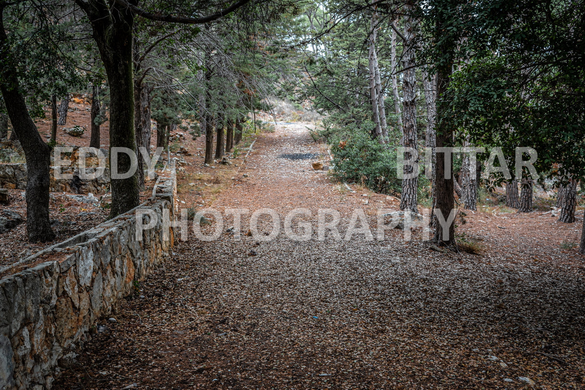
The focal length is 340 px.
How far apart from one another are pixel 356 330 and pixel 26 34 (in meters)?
7.68

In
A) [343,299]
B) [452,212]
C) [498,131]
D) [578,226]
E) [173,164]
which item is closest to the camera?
[498,131]

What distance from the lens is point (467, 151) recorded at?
1031cm

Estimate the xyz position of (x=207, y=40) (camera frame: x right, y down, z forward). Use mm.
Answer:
(-1936, -3504, 7730)

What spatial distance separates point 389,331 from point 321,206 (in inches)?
261

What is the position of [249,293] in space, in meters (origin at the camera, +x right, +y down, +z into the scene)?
(-0.62, 1.42, 4.92)

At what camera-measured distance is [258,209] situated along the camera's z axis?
10148 millimetres

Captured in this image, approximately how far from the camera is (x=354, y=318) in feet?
13.7

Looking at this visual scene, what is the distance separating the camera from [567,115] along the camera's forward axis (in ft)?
10.8

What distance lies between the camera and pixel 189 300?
15.3ft

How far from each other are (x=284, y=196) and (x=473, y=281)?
7.28 meters

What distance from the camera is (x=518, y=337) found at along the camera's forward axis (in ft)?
12.0

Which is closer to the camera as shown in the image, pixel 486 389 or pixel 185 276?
pixel 486 389

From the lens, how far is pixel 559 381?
114 inches

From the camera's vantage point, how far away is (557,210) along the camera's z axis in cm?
1083

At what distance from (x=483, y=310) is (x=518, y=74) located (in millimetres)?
2901

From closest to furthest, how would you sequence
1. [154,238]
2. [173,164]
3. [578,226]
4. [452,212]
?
[154,238] → [452,212] → [578,226] → [173,164]

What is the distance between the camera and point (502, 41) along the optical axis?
161 inches

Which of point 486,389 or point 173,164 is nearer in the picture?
point 486,389

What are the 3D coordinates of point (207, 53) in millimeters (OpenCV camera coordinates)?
(-1893, -3148, 7602)

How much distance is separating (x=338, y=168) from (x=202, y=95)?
5972 millimetres

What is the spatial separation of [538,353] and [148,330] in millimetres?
4059

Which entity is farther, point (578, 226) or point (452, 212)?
point (578, 226)
